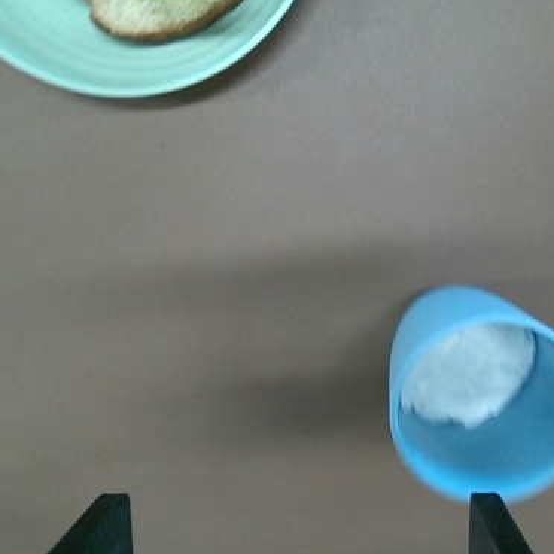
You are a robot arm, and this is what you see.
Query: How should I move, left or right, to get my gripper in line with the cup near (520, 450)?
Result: right
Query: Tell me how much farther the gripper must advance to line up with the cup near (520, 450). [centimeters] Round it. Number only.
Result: 10
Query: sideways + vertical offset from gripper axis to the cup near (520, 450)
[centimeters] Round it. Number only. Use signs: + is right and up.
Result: [9, -2]
